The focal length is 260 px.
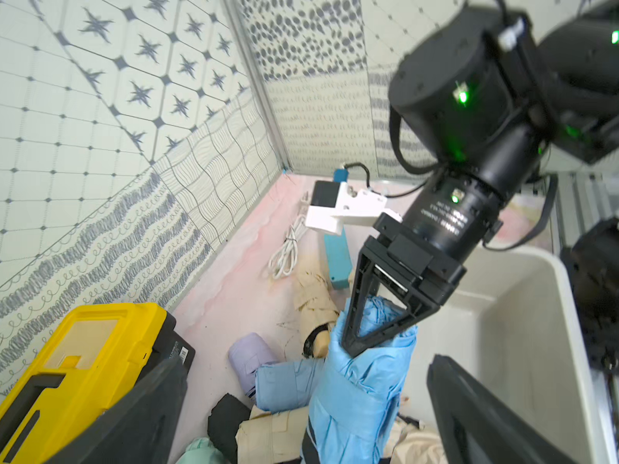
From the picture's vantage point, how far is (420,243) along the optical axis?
0.173 metres

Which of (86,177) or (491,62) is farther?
(86,177)

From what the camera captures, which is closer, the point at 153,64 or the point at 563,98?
the point at 563,98

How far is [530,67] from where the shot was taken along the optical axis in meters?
0.147

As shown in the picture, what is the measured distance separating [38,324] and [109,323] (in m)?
0.158

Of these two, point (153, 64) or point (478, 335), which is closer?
point (478, 335)

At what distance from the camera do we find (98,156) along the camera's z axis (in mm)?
480

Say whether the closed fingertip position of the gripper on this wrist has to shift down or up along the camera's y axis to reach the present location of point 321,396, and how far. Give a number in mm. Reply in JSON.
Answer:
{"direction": "down", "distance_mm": 79}

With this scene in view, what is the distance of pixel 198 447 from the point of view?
1.275 ft

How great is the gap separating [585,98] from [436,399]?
7.25 inches

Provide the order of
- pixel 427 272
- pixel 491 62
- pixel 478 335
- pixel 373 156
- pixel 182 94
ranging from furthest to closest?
pixel 373 156
pixel 182 94
pixel 478 335
pixel 427 272
pixel 491 62

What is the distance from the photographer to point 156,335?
0.424m

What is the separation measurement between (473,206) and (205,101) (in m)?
0.669

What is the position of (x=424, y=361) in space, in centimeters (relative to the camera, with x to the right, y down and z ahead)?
(18.3, 19.4, 42.3)

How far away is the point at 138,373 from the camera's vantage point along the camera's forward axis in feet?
1.273

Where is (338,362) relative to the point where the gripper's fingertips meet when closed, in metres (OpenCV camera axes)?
(0.024, 0.050, 0.116)

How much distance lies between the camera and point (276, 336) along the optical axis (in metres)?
0.516

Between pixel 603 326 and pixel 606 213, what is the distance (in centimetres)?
26.0

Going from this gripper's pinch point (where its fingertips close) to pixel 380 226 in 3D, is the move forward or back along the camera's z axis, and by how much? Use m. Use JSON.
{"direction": "forward", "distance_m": 0.091}

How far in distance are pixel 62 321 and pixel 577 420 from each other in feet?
2.239

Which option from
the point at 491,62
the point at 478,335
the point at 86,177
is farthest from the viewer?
the point at 86,177

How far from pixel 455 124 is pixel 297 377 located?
1.208ft

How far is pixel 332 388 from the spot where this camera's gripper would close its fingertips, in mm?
136

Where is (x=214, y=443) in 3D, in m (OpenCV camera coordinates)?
(-0.143, 0.297, 0.396)

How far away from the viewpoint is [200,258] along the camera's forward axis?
0.711 meters

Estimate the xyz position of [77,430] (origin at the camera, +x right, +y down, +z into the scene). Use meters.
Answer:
(-0.281, 0.225, 0.317)

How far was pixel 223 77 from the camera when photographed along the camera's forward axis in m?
0.683
